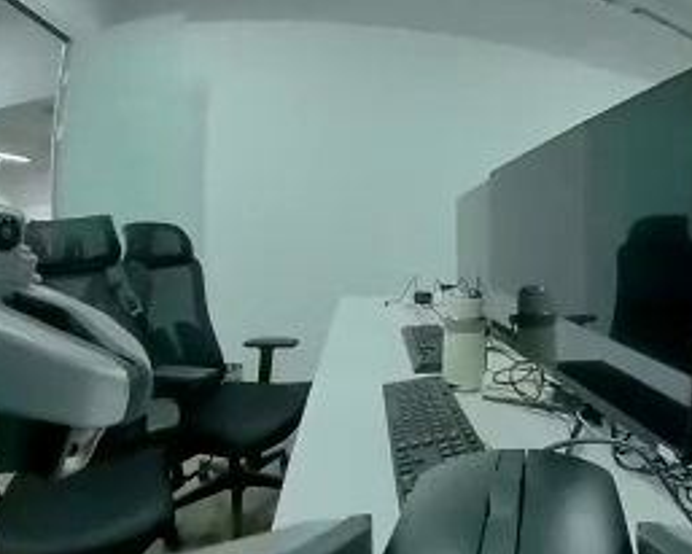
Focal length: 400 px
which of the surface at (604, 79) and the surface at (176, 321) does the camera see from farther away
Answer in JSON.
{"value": "surface at (604, 79)"}
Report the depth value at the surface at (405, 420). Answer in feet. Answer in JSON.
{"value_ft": 2.0}
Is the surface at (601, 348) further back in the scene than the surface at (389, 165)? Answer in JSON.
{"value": false}
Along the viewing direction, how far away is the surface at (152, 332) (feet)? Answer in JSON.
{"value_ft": 5.1}
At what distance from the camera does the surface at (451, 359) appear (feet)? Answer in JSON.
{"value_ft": 2.5}
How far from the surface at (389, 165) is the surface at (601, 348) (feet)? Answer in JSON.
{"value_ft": 7.7}
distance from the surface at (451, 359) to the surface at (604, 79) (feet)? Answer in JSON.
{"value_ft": 9.8}
